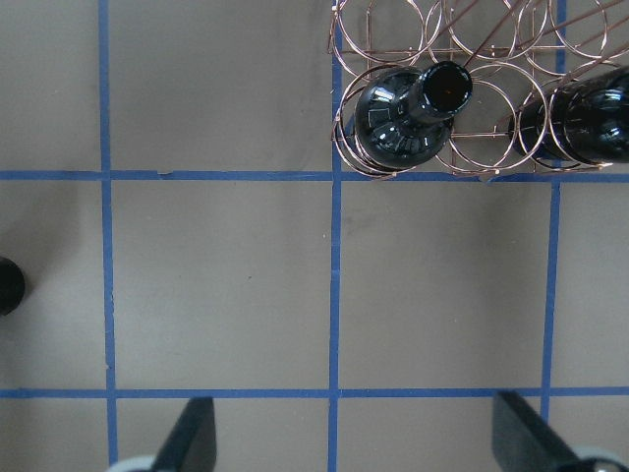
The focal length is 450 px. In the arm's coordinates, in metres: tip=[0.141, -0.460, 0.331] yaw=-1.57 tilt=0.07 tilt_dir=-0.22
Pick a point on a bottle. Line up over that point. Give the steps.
Bottle: pixel (389, 98)
Going straight down, the gripper lands at: (324, 281)
Error right in the image ≈ 0.040 m
Error up in the image ≈ 0.147 m
Image right, in the arm's axes = (cos(yaw), sin(yaw)) = (cos(-1.57), sin(-1.57)) = (0.001, -1.000)
Image up, in the arm's axes = (-sin(yaw), cos(yaw)) = (1.000, 0.001)
Move = error right · image right + error up · image up = 0.040 · (0.001, -1.000) + 0.147 · (1.000, 0.001) = (0.147, -0.040) m
Goal = tip + move = (0.141, -0.460) + (0.147, -0.040) = (0.288, -0.500) m
Length of the move = √(0.147² + (-0.040)²) = 0.152 m
Lined up before moving (within 0.02 m)? 0.152 ≥ 0.02, so no
